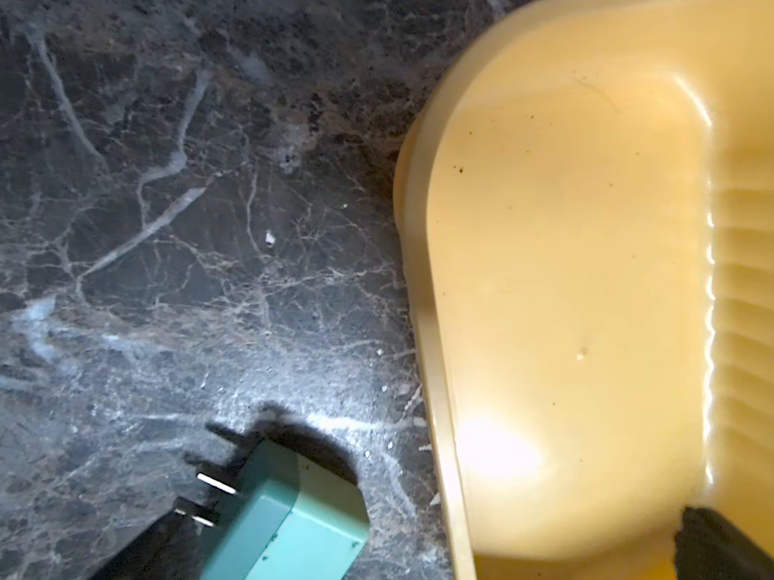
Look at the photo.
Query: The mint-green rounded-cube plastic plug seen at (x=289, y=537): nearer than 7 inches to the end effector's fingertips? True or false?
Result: true
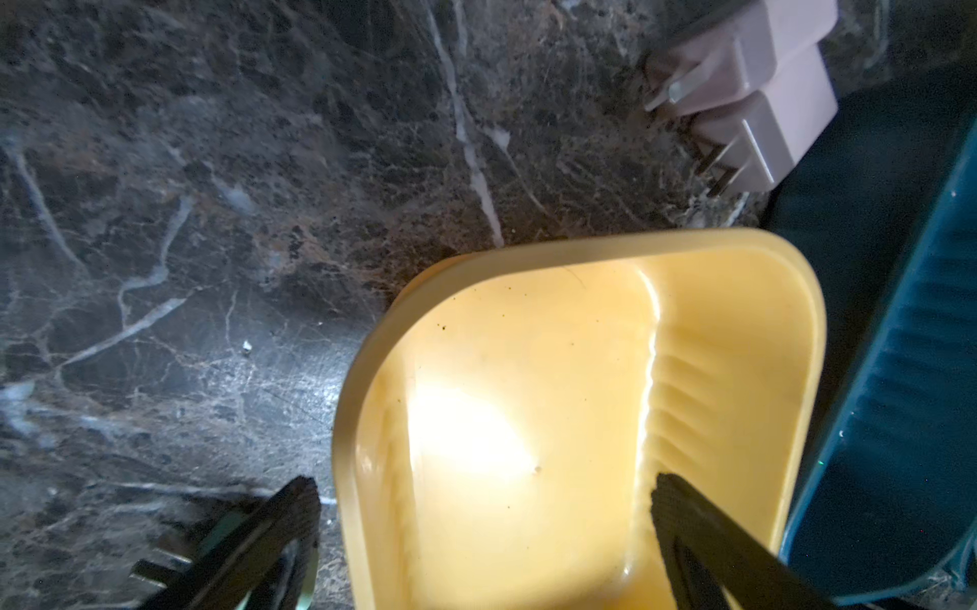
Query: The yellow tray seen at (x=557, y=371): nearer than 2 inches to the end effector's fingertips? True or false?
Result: false
